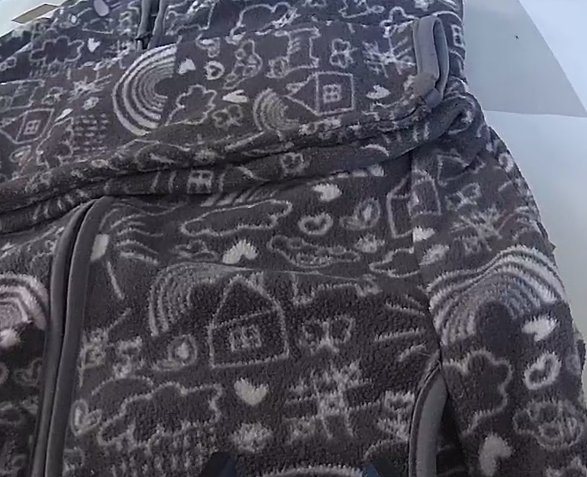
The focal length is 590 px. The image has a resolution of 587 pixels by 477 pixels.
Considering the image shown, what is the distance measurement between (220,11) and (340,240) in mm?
211

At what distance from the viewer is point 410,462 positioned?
0.564ft

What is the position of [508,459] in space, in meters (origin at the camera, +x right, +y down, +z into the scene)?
(0.073, 0.072, 0.178)

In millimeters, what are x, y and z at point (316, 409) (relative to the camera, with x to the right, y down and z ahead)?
(8, 57, 193)

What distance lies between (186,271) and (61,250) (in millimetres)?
60

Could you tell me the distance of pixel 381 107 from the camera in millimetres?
293

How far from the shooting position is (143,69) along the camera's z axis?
33.2 centimetres

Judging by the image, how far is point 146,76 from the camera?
32.7 cm

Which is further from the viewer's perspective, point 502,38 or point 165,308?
point 502,38

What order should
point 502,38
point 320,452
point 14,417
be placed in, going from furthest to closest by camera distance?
point 502,38, point 14,417, point 320,452

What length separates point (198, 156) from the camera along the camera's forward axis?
0.274m

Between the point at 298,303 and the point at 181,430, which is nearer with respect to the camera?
the point at 181,430

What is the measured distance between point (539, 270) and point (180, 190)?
16.5cm

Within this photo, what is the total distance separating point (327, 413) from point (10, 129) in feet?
0.862

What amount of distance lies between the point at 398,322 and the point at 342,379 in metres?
0.028

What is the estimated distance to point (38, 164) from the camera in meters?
0.298

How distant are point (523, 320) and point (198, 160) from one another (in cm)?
16.3

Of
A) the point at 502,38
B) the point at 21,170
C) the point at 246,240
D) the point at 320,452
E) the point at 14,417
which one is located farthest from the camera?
the point at 502,38

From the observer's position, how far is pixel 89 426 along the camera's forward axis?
0.637 feet

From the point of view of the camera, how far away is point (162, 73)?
0.329 m

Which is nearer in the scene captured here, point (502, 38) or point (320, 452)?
point (320, 452)

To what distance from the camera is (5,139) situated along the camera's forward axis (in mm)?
323

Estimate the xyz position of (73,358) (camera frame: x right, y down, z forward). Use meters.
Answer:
(-0.088, 0.046, 0.221)
